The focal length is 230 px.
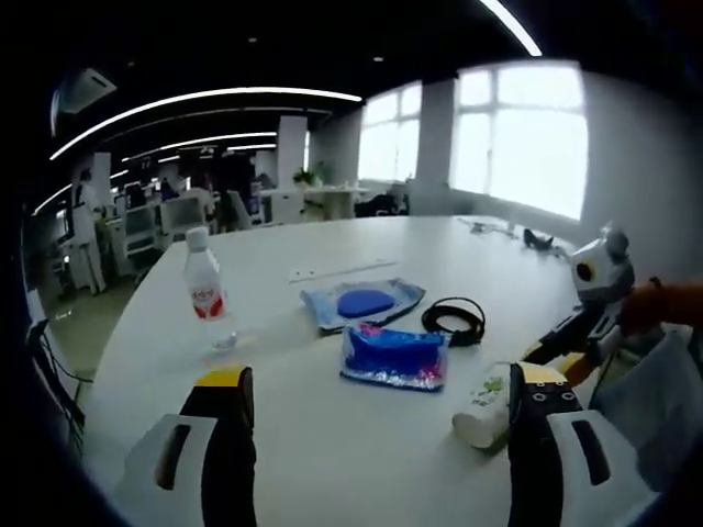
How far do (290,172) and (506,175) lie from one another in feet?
15.754

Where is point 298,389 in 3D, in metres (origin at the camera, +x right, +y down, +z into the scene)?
(-0.091, 0.144, 0.243)

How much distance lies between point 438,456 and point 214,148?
3.678 m

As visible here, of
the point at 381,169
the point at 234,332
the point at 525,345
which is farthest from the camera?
the point at 381,169

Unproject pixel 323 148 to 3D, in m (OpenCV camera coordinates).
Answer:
(-1.370, -3.284, 5.626)

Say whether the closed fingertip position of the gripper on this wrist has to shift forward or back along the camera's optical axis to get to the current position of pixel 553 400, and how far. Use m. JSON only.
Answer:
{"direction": "back", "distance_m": 0.066}

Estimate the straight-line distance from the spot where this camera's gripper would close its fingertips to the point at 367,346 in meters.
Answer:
0.174

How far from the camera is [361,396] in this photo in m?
0.243

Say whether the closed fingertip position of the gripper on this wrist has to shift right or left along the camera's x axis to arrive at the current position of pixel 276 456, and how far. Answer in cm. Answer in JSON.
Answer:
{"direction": "left", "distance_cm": 9.2}

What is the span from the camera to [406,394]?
0.248 m

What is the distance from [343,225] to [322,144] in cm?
580.1

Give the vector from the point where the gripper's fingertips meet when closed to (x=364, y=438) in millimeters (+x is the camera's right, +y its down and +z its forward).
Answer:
(-7, 120, 66)

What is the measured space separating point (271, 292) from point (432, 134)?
10.482 ft

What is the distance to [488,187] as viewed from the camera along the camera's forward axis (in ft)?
7.691

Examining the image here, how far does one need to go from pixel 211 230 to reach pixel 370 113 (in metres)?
3.592

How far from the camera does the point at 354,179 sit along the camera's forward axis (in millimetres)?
4623

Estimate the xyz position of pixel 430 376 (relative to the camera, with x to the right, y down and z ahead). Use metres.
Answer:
(0.071, 0.135, 0.267)

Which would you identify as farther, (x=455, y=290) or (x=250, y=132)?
(x=250, y=132)

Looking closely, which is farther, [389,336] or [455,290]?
[455,290]

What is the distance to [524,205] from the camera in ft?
6.588

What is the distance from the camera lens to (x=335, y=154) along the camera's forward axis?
200.89 inches

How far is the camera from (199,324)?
319 mm

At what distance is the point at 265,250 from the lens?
68.0 cm

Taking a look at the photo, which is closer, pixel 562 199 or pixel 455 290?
pixel 455 290

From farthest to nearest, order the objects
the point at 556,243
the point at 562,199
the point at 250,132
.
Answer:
the point at 250,132
the point at 562,199
the point at 556,243

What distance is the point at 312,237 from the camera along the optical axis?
0.839 m

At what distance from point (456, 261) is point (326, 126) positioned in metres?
6.186
